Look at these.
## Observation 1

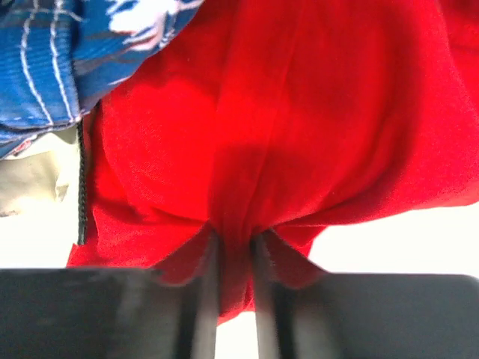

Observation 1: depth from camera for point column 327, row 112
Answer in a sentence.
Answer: Seen from the camera, point column 327, row 112 lies at a depth of 12.6 centimeters.
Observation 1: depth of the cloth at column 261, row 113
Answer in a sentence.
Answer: The distance from the camera to the cloth at column 261, row 113 is 12.7 centimeters.
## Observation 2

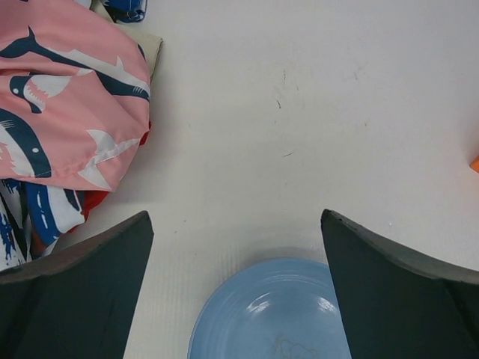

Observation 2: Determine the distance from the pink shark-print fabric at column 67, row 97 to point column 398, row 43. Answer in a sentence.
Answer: From the pink shark-print fabric at column 67, row 97 to point column 398, row 43 it is 37.4 centimeters.
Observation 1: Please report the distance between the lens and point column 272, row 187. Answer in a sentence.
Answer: The distance between the lens and point column 272, row 187 is 12.6 centimeters.
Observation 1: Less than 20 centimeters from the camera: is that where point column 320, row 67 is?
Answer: Yes.
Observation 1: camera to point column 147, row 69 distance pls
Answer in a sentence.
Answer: The depth at point column 147, row 69 is 13.5 centimeters.
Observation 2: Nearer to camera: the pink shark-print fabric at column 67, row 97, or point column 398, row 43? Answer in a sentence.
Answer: Comparing the pink shark-print fabric at column 67, row 97 and point column 398, row 43, the smaller distance from the camera belongs to the pink shark-print fabric at column 67, row 97.
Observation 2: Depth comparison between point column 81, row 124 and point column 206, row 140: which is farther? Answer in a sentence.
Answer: When point column 81, row 124 and point column 206, row 140 are compared by camera distance, the farther is point column 206, row 140.
